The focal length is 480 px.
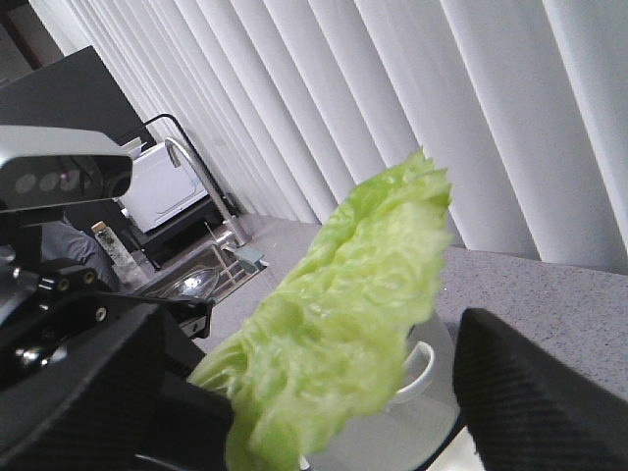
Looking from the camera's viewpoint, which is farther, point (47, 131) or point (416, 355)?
point (416, 355)

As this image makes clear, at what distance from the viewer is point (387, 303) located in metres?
0.116

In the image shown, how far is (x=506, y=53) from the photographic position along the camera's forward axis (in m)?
0.575

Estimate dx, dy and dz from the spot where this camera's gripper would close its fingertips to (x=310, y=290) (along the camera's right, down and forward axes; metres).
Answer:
(-0.001, -0.010, 0.019)

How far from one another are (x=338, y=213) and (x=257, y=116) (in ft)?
3.466

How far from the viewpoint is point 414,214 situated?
12.9cm

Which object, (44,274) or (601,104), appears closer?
(44,274)

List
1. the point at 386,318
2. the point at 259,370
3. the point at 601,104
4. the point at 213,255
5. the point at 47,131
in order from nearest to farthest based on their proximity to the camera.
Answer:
the point at 386,318 < the point at 259,370 < the point at 47,131 < the point at 601,104 < the point at 213,255

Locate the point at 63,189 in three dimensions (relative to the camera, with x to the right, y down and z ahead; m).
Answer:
(-0.093, -0.012, 0.183)

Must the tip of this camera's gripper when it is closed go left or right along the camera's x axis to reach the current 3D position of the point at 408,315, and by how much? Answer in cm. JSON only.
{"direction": "right", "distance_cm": 2.2}

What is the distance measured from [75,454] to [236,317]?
1.009 metres

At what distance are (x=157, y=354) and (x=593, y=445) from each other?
9.1cm

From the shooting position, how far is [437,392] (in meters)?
0.456

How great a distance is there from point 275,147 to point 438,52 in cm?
58.7

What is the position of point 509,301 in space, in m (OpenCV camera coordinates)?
(0.273, 0.112, 0.685)

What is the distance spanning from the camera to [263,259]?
129.9 cm

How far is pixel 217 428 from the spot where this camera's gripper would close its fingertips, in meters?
0.048

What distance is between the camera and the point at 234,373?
15.5 cm

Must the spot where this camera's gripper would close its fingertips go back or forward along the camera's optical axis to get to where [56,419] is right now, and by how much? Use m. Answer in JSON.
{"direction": "back", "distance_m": 0.047}

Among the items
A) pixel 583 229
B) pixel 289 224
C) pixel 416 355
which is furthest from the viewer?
pixel 289 224

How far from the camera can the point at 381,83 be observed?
0.805 metres

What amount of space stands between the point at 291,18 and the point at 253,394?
0.804 meters

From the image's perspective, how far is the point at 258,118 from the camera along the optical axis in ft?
3.861

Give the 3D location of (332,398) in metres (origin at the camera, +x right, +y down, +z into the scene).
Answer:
(0.004, 0.038, 0.106)

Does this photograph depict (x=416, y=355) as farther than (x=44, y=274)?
Yes

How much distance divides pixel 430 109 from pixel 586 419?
705 millimetres

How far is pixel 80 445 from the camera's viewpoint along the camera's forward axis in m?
0.083
